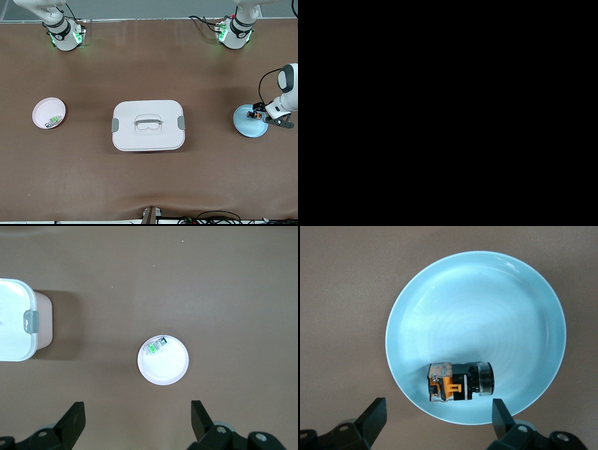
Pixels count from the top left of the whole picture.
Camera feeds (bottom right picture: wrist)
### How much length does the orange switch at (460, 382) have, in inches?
Approximately 2.6 inches.

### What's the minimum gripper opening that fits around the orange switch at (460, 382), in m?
Around 0.036 meters across.

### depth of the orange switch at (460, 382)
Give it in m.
About 0.177 meters.

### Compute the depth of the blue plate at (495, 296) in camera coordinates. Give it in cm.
Its depth is about 19.0 centimeters.

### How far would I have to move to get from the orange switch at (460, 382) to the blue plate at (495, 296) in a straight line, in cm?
Around 9.6 centimeters.

